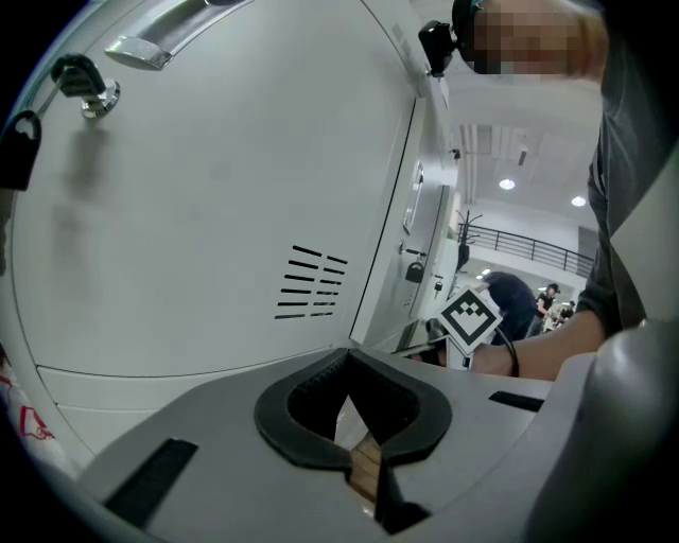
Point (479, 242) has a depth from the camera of 4663mm.
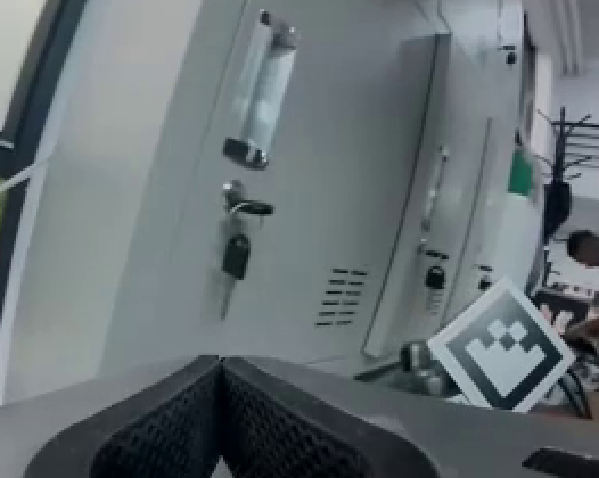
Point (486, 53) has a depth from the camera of 582mm.
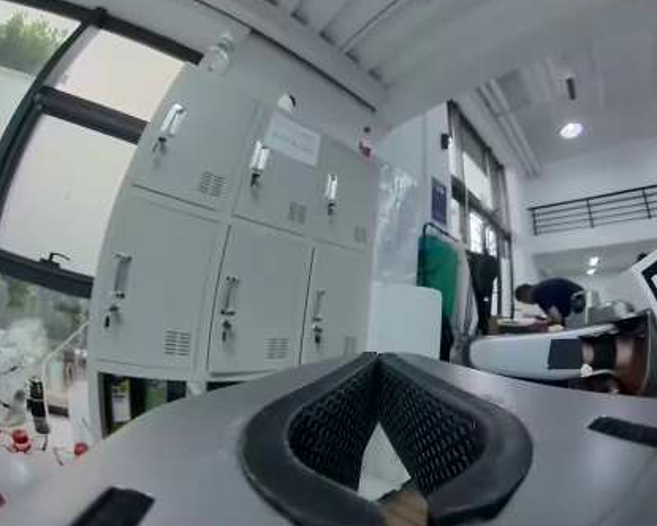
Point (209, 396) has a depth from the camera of 75mm.
